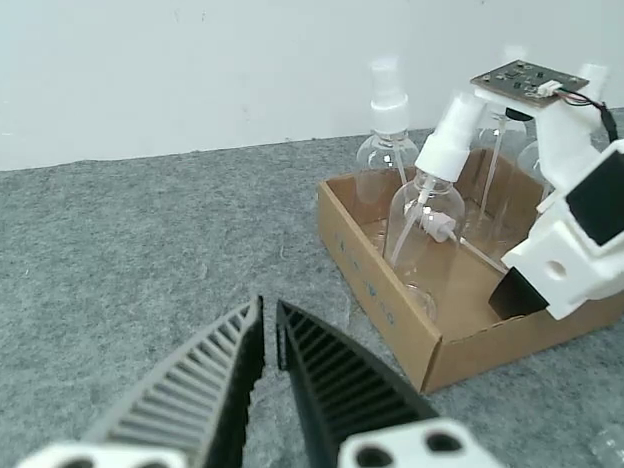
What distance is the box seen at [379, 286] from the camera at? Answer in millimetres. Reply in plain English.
Relative to the camera, the box seen at [379, 286] sits at a depth of 275 millimetres.

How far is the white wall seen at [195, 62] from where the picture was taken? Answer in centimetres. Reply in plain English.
The white wall seen at [195, 62] is at a depth of 43.6 centimetres.

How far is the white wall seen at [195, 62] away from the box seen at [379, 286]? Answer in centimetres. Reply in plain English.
The box seen at [379, 286] lies at a distance from the white wall seen at [195, 62] of about 29.7 centimetres.

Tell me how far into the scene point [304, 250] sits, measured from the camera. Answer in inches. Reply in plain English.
Along the camera's viewing axis, point [304, 250] is 14.2 inches out.

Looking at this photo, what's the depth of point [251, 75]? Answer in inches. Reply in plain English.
Point [251, 75] sits 17.9 inches from the camera.

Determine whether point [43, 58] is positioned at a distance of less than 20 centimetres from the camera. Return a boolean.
False

